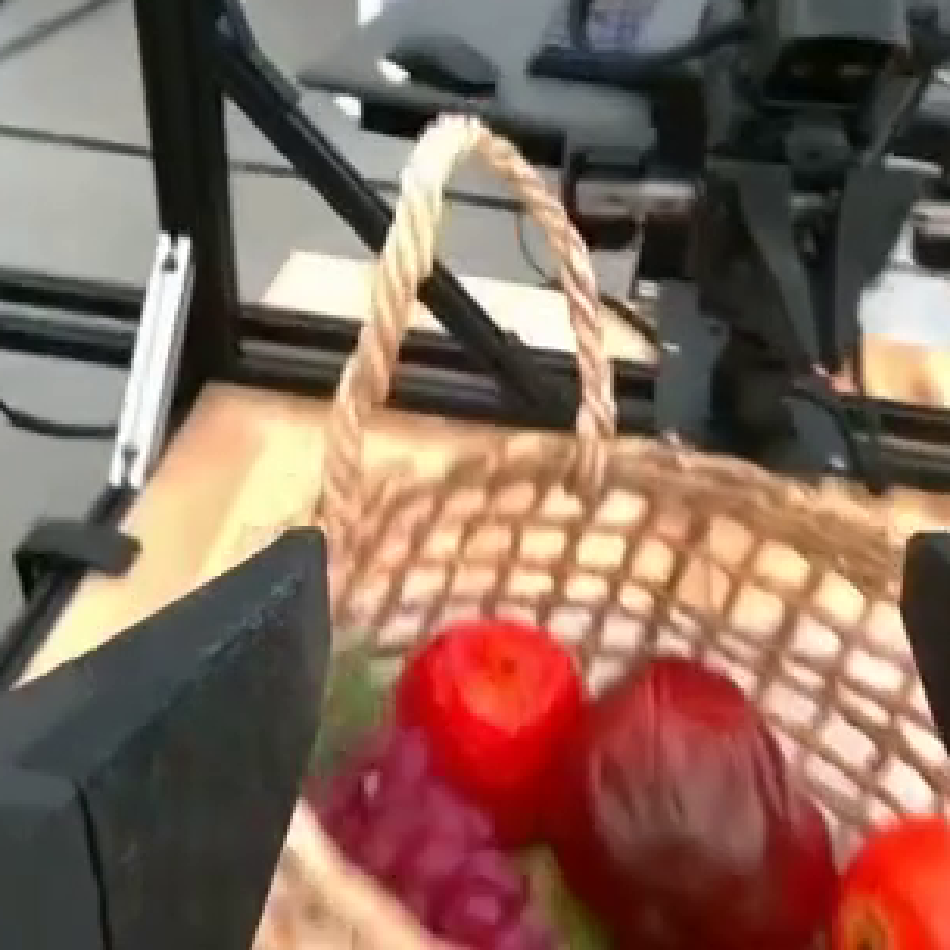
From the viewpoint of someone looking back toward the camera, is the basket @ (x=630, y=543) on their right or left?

left

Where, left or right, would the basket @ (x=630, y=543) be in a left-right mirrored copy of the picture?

left

